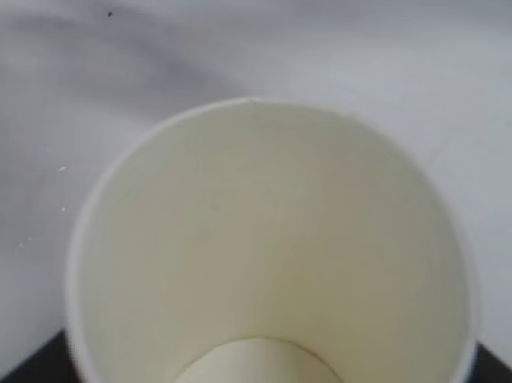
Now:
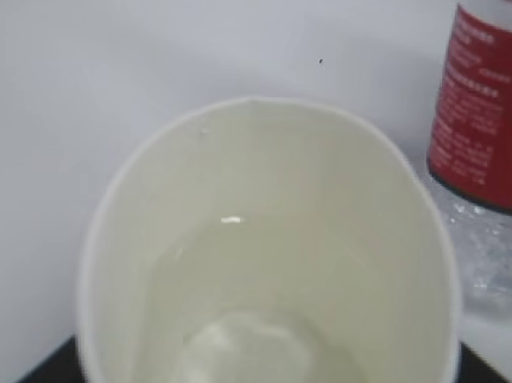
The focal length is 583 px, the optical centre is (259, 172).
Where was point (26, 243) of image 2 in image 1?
out of view
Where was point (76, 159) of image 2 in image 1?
out of view
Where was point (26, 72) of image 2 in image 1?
out of view
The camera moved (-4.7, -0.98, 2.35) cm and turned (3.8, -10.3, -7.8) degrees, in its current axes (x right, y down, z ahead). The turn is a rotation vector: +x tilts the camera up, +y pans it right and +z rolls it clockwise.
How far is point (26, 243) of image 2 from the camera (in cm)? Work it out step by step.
Match in image 1: out of view, so can't triangulate
Estimated depth ≈ 18.6 cm
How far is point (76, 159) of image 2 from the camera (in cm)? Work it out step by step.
Match in image 1: out of view, so can't triangulate
Estimated depth ≈ 22.1 cm
